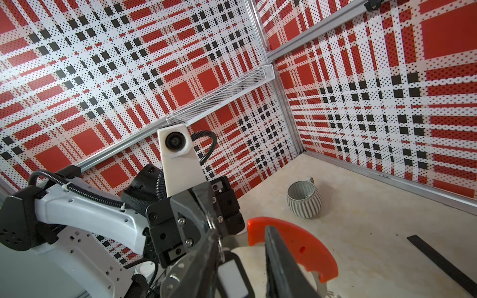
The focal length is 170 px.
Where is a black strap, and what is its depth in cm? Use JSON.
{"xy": [439, 257], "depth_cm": 31.6}
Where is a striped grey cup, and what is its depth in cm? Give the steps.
Position in the image: (304, 200)
Edge pixels: (289, 207), (319, 192)
Apparent span = sqrt((319 - 289)**2 + (207 - 192)**2) = 34 px
Physical span ~ 9.5 cm
Depth = focal length * physical span / apparent span = 170 * 9.5 / 34 = 47.5 cm
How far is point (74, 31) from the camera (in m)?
0.525
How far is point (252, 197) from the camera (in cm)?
71.7
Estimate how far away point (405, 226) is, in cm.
38.2
